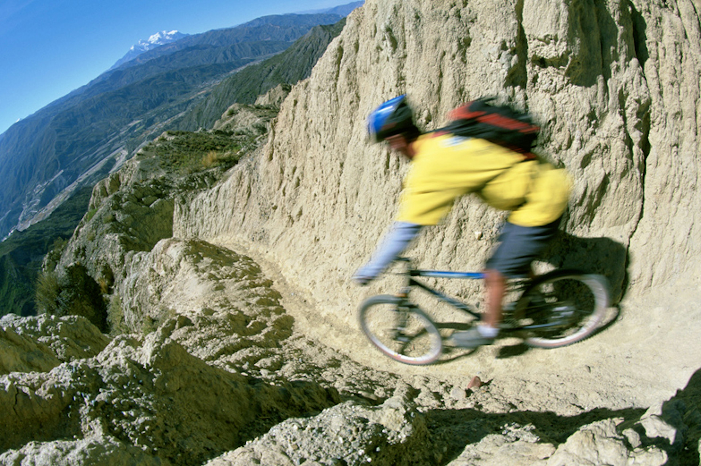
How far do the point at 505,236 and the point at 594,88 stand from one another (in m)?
1.64

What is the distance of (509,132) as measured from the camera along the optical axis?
271 centimetres

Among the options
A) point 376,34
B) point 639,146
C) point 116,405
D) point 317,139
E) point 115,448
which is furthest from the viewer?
point 317,139

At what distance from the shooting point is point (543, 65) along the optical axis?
11.8 ft

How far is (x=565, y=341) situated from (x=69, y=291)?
15.5 meters

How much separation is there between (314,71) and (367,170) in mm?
2449

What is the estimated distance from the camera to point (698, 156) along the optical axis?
313cm

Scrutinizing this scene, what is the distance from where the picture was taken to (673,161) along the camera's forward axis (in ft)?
10.7

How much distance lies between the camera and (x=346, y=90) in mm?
5426

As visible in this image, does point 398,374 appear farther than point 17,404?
Yes

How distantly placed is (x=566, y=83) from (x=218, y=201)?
8.04m

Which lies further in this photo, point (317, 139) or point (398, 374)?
point (317, 139)

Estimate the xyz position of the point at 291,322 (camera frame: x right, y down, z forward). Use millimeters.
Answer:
(-742, 1112, 5008)

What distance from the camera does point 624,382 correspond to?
9.66 feet

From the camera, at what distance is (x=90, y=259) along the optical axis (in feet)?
47.6

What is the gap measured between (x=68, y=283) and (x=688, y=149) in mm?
16791

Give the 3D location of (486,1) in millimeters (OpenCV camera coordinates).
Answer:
(1274, -2173, 3760)

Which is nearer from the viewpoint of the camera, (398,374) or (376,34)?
(398,374)

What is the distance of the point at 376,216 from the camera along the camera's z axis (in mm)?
4660

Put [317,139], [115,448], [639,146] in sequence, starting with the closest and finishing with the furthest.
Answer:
1. [115,448]
2. [639,146]
3. [317,139]

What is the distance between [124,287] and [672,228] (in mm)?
10356

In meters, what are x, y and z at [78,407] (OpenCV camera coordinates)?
(-1.52, 0.98, 2.24)

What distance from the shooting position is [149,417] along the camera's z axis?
226cm
